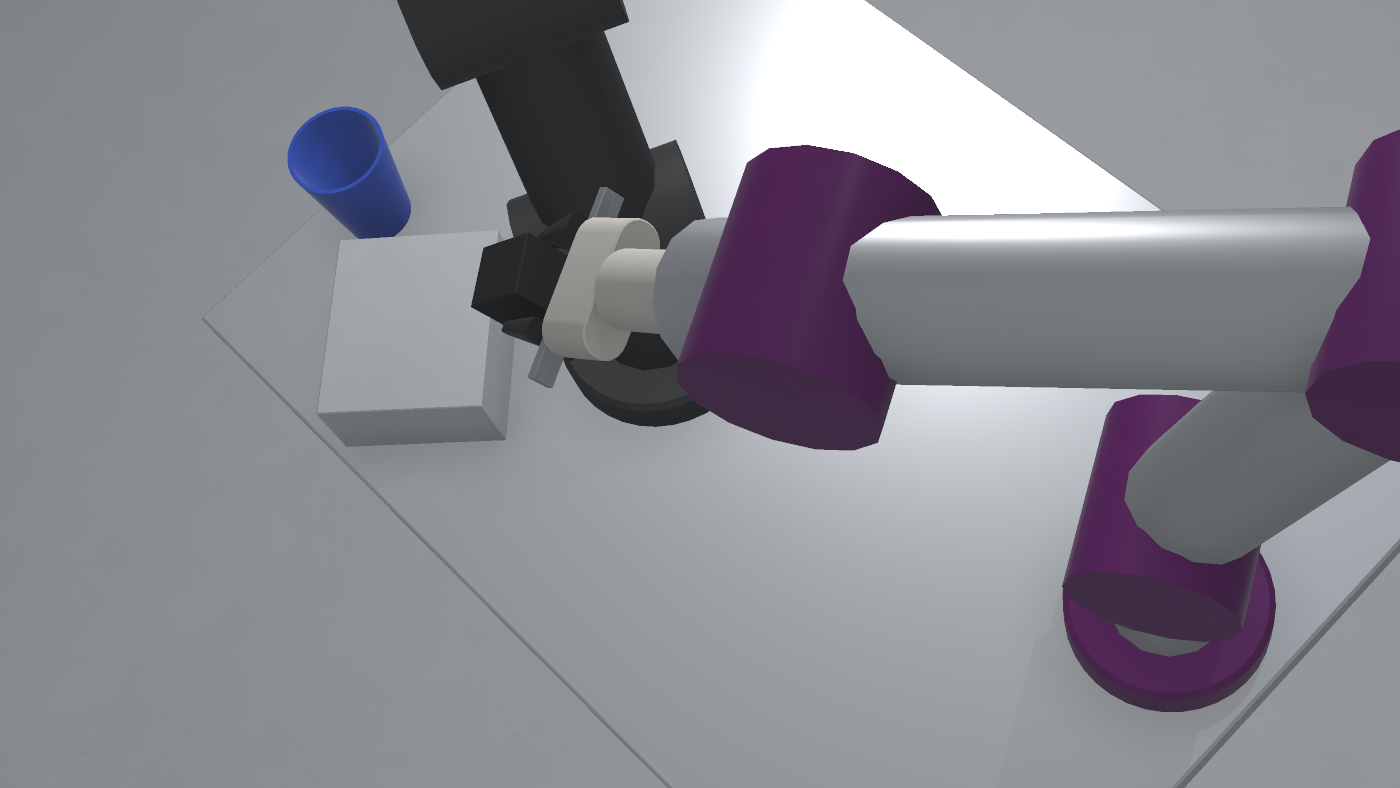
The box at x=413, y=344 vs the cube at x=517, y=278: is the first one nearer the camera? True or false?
False.
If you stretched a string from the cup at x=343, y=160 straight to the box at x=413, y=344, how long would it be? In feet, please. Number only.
0.6
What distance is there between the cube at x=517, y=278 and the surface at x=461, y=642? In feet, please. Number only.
3.4
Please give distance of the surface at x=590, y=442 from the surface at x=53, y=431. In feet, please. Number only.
3.5
